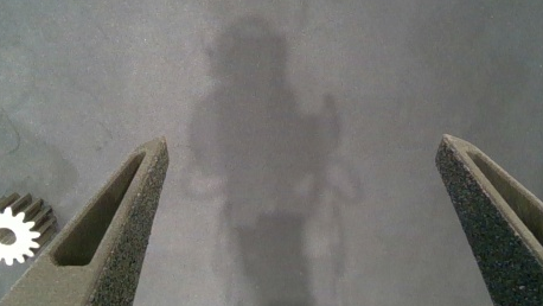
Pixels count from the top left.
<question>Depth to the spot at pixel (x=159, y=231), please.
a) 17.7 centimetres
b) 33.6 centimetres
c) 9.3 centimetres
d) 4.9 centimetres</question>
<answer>b)</answer>
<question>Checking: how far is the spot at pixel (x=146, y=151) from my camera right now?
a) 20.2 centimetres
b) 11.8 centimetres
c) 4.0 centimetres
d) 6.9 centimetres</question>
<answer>b)</answer>
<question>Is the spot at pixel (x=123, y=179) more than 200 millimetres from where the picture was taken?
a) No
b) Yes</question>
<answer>a)</answer>
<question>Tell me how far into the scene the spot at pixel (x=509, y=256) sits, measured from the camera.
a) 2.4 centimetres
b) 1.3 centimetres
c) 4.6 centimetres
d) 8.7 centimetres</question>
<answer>d)</answer>
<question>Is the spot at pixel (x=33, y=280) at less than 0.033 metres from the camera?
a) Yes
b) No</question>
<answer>b)</answer>
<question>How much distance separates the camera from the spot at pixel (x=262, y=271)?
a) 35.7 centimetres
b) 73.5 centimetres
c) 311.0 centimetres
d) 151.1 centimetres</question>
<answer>a)</answer>
